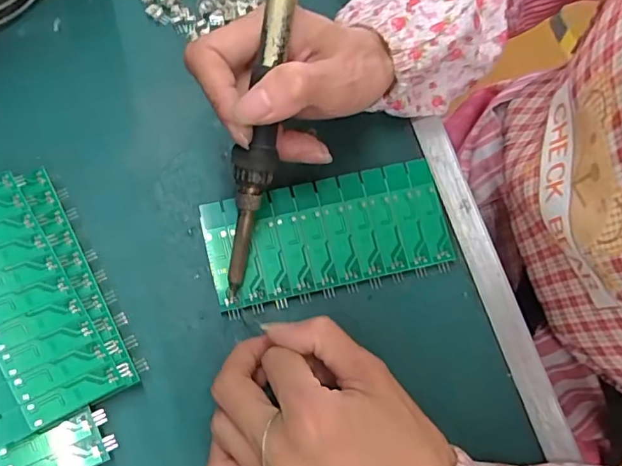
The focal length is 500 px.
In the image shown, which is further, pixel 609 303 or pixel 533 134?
pixel 533 134

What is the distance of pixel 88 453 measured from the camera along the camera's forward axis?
0.735ft

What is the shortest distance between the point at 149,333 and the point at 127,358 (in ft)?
0.063

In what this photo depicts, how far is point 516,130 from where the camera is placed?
38.1 cm

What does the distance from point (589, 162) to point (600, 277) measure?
5.9 centimetres

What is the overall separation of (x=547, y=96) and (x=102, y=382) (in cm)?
35.2

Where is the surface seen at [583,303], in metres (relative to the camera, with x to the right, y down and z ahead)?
(0.158, 0.044, 0.313)

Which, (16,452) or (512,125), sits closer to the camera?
(16,452)

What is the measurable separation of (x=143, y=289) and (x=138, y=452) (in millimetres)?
89

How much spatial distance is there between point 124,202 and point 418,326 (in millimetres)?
189

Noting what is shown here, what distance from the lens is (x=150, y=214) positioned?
0.957 feet

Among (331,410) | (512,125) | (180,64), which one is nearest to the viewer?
(331,410)

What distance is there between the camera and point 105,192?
291 mm

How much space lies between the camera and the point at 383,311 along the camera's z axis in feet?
0.964

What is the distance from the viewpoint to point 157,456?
24.9 centimetres

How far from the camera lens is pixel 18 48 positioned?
0.325 meters

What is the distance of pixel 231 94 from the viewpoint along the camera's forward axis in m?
0.231

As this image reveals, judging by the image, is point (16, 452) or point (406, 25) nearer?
point (16, 452)

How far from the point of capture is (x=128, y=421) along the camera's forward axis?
24.9cm

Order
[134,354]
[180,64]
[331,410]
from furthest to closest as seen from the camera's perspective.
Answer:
1. [180,64]
2. [134,354]
3. [331,410]

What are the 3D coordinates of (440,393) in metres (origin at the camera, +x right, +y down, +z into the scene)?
(0.070, 0.090, 0.279)

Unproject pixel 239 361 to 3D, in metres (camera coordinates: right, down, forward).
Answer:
(-0.036, 0.063, 0.236)

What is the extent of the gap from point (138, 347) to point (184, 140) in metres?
0.135
